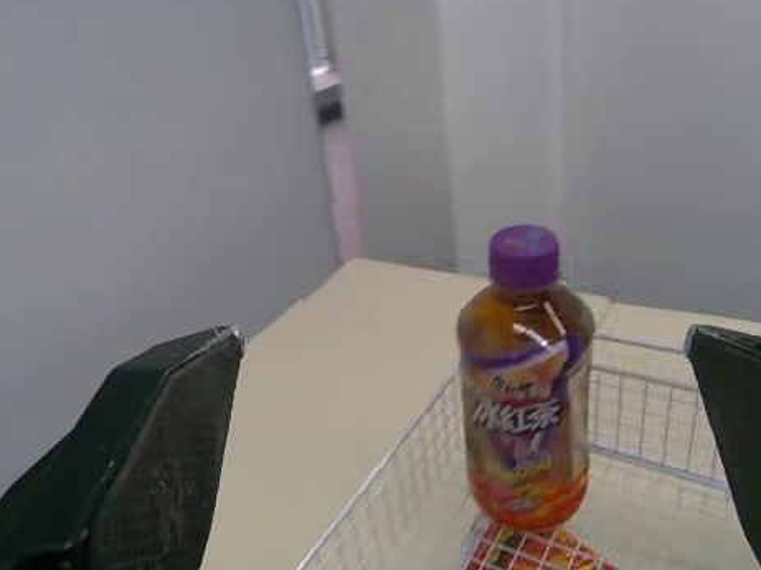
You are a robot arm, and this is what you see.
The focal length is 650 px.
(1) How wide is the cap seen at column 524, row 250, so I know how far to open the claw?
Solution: approximately 27 mm
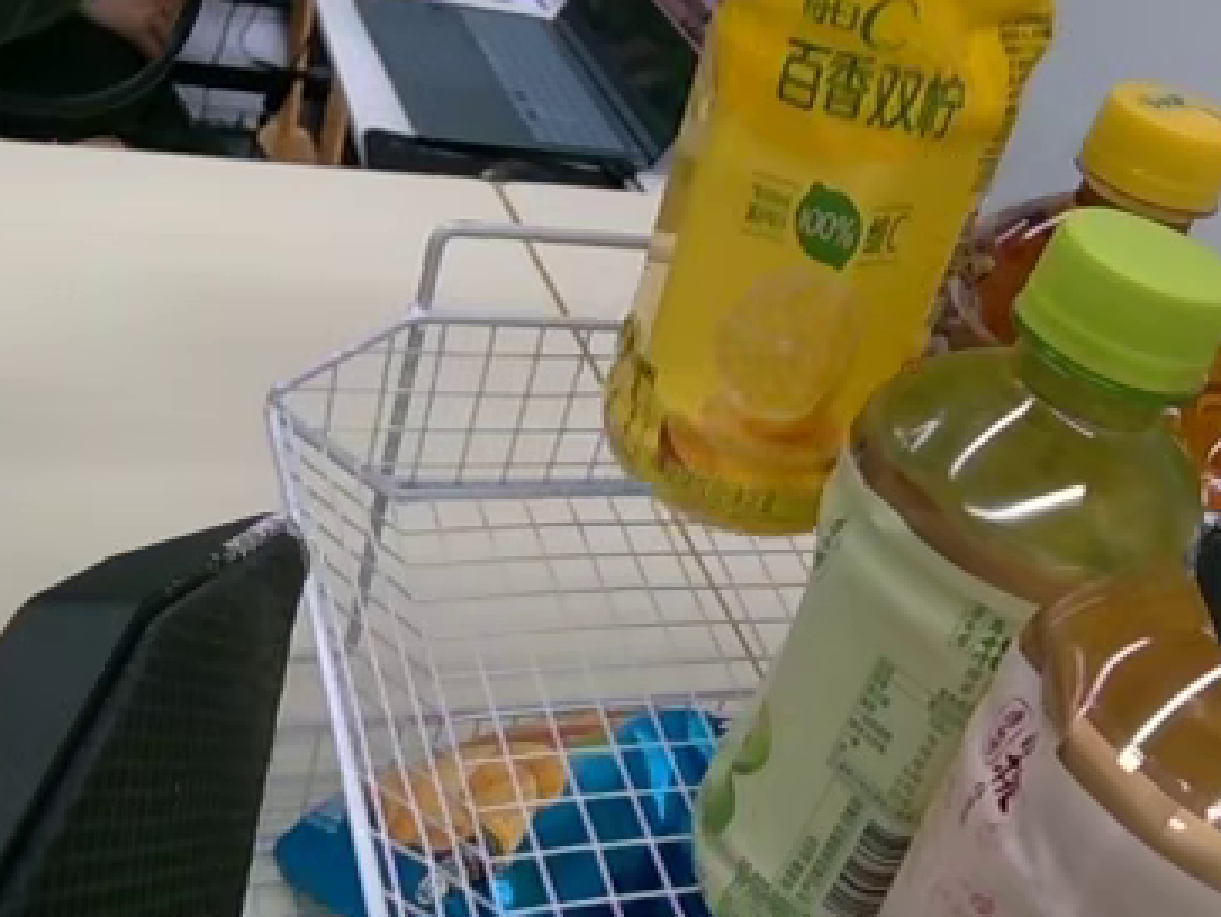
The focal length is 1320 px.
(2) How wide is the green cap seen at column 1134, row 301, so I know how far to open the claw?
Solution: approximately 29 mm
